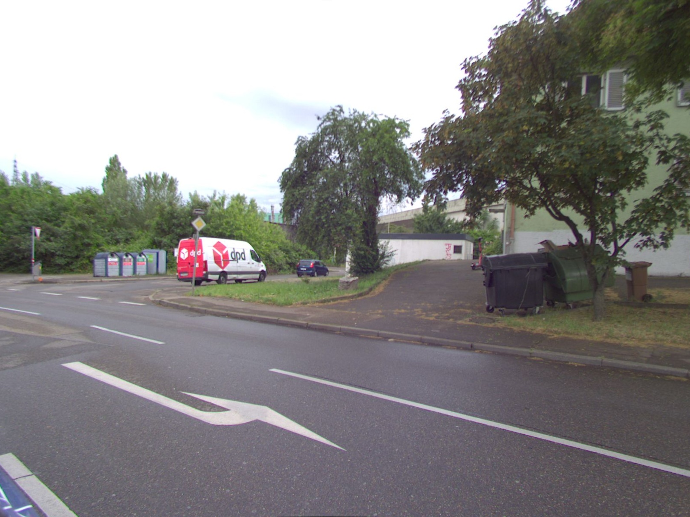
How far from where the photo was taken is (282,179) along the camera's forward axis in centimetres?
1819

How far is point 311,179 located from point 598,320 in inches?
473

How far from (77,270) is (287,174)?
84.9 feet

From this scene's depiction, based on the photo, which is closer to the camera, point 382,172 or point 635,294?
point 635,294

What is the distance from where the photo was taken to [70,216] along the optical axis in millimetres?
36814

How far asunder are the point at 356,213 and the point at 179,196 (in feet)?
109

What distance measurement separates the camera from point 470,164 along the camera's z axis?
27.0 ft

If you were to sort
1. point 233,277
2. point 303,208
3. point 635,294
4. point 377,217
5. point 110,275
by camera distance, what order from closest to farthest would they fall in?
1. point 635,294
2. point 303,208
3. point 377,217
4. point 233,277
5. point 110,275

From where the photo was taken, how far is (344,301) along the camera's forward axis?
13356 mm

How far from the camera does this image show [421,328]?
9.12 meters

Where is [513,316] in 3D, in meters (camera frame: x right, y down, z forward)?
(3.90, 1.31, 10.11)

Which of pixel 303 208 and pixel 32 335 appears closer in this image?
pixel 32 335

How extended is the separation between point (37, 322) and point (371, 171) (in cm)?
1146

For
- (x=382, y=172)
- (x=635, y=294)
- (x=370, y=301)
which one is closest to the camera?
(x=635, y=294)

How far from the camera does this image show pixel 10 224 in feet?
127

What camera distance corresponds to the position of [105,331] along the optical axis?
8975mm

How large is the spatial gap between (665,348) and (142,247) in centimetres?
3822

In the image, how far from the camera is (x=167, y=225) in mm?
37568

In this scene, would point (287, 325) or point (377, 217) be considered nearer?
point (287, 325)

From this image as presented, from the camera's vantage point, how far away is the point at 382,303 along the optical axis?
42.0 ft

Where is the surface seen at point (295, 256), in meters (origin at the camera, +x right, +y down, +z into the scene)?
(-5.64, -0.20, 48.27)

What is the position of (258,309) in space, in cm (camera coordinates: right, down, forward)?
(-253, 146, 1245)

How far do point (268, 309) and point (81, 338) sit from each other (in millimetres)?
5079
